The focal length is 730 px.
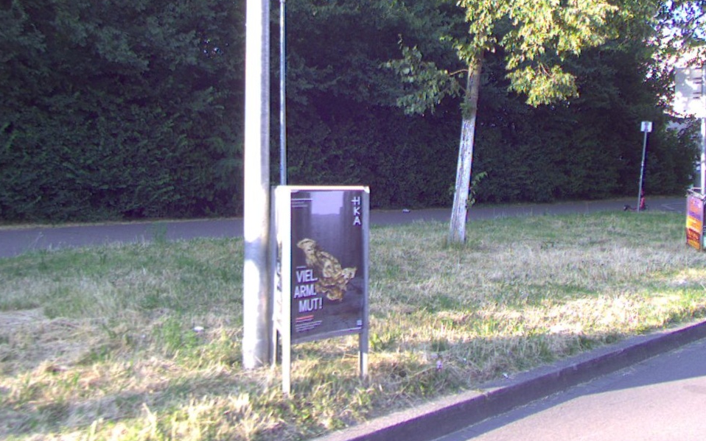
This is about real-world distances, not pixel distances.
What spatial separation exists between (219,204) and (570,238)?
905 cm

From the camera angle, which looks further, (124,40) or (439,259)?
(124,40)

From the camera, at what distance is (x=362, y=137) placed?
867 inches

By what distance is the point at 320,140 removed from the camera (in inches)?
819

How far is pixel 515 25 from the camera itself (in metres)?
11.4

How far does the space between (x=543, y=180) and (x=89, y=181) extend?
18025 mm

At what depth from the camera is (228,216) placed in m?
18.7

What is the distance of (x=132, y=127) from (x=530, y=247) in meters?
9.75

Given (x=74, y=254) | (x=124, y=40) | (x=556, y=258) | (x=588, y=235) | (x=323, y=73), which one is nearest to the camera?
(x=74, y=254)

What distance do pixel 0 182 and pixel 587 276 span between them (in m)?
11.8

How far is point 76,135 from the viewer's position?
15953mm

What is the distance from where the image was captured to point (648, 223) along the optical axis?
1794 centimetres

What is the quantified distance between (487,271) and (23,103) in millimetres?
13879

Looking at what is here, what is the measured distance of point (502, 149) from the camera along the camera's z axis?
26698 millimetres

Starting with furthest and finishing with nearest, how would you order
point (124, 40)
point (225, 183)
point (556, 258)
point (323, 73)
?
point (323, 73) → point (225, 183) → point (124, 40) → point (556, 258)

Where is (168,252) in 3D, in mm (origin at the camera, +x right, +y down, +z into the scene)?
(-2523, 409, 9894)

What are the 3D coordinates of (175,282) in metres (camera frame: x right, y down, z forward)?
(-1.79, 0.59, 7.29)

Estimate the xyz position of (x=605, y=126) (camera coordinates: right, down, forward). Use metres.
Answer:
(11.63, -4.22, 34.37)

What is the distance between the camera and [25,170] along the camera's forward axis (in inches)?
606

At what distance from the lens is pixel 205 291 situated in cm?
710

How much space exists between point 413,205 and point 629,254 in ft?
40.5

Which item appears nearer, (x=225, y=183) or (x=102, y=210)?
(x=102, y=210)

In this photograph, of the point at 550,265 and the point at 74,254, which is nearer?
the point at 74,254
